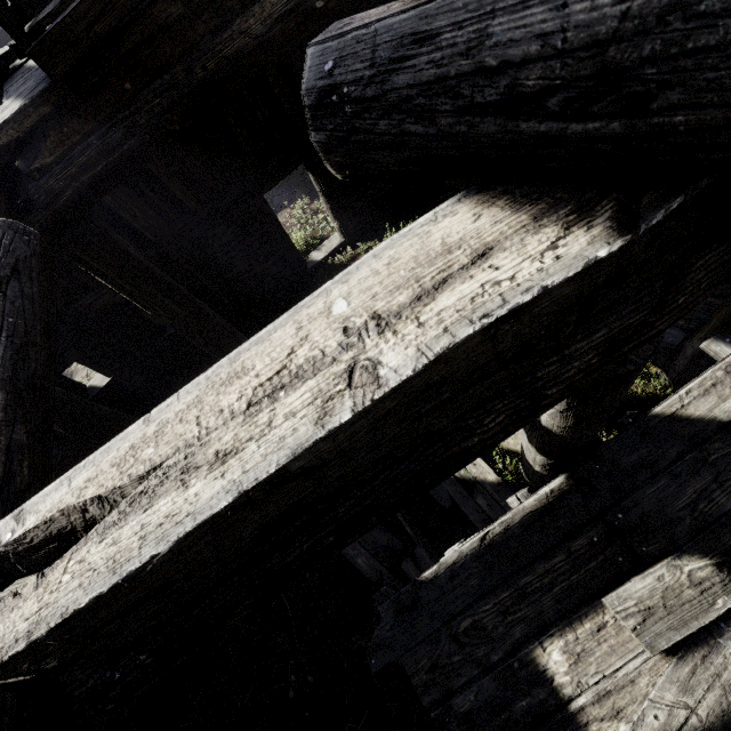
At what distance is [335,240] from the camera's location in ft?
30.0

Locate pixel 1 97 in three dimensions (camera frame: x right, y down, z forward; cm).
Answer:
(-422, -311, 424)

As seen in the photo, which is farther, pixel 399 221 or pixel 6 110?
pixel 399 221

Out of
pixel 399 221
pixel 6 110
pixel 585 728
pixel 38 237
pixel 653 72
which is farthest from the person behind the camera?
pixel 399 221

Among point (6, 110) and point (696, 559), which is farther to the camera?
point (6, 110)

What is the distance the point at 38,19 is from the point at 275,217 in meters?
4.87

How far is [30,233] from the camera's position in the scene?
2.36m

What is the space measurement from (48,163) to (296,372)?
158 inches

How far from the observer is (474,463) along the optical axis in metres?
5.62

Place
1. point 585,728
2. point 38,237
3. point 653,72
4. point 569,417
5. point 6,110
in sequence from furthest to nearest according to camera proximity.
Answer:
point 6,110, point 585,728, point 38,237, point 569,417, point 653,72

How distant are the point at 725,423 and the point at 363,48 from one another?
12.7 feet

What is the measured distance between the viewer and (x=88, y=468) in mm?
1051

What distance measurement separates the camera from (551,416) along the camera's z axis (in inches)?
86.4

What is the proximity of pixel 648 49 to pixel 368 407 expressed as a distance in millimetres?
874

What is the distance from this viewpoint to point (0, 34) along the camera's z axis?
10289mm

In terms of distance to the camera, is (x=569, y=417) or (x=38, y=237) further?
(x=38, y=237)

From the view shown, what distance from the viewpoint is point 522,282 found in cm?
87

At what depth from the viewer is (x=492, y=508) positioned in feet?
17.4

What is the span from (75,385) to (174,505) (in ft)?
32.1

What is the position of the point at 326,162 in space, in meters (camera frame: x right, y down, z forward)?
(-0.13, -0.65, 1.18)

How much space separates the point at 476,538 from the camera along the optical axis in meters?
3.30

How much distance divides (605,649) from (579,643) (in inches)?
6.8

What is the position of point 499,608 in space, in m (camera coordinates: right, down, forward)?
(1.12, 2.02, 3.05)
